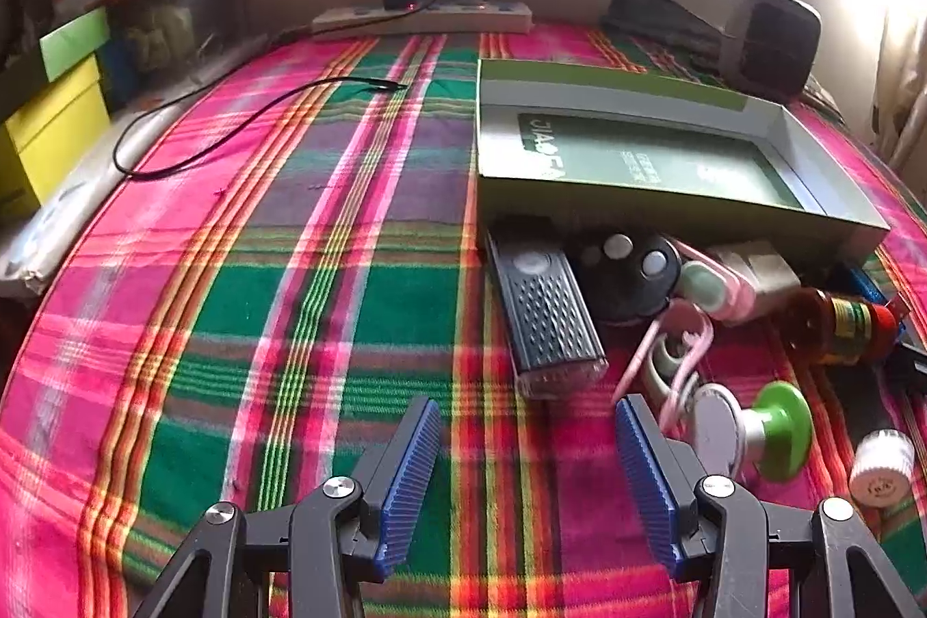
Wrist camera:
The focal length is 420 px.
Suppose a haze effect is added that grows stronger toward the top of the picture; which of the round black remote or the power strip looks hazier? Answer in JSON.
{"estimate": "the power strip"}
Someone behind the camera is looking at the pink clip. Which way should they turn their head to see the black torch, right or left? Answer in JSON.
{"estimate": "left"}
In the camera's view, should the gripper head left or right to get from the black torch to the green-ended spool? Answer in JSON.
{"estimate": "right"}
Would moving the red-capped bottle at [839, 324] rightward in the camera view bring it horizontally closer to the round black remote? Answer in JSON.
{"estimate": "no"}
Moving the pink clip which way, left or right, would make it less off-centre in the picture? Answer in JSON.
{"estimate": "left"}
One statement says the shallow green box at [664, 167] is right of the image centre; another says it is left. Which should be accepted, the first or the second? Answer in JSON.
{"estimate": "the first"}
